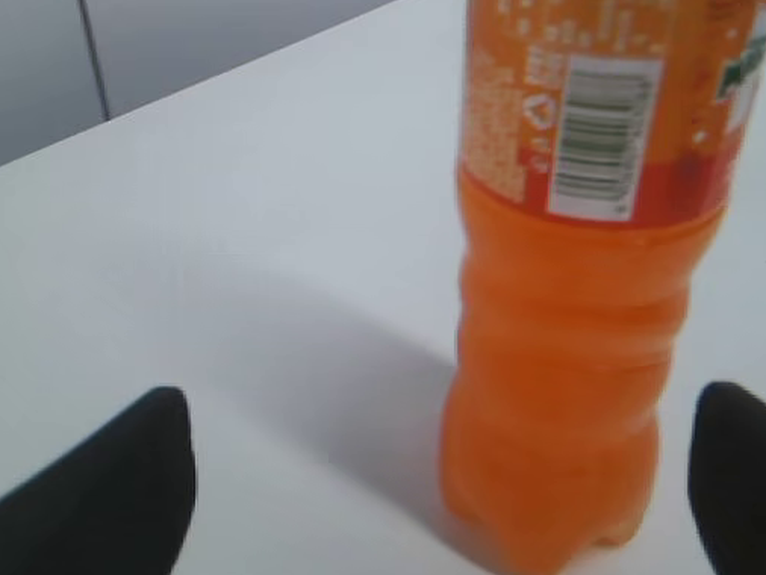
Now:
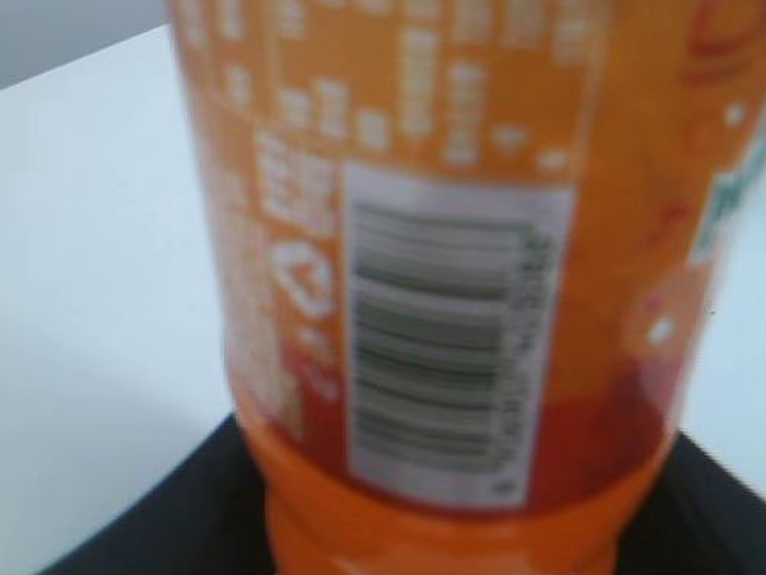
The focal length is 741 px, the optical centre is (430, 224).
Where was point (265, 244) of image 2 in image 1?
[521, 98]
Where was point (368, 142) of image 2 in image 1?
[582, 44]
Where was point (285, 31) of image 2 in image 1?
[553, 2]
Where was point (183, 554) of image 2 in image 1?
on the gripper
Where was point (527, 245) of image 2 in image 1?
[642, 85]
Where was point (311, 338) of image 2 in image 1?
[538, 141]
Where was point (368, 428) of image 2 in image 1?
[561, 182]
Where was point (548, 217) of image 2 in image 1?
[652, 72]
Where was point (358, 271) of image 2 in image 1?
[568, 103]
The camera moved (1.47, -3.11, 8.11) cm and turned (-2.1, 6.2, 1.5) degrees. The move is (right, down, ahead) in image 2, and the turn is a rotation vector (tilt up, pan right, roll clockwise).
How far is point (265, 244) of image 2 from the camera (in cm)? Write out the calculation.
In image 1: (521, 98)
Lens distortion: small
Corrected for the turn = (521, 98) rotated by (2.1, -6.2, -1.5) degrees = (437, 70)
Shift in y = 70 − 244 = -174 px
Pixels from centre = 70 − 224 = -154 px
Depth = (focal length × move down − pixels from centre × move ahead) / shift = (741 × (-3.11) − (-154) × 8.11) / (-174) = (-2304.51 − (-1248.94)) / (-174) = -1055.57 / (-174) = 6.1 cm
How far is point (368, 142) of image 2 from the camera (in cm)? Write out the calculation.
In image 1: (582, 44)
Lens distortion: small
Corrected for the turn = (582, 44) rotated by (2.1, -6.2, -1.5) degrees = (496, 15)
Shift in x = 496 − 368 = 128 px
Pixels from centre = 496 − 430 = 66 px
Depth = (focal length × move right − pixels from centre × move ahead) / shift = (741 × 1.47 − 66 × 8.11) / 128 = (1089.27 − 535.26) / 128 = 554.01 / 128 = 4.3 cm
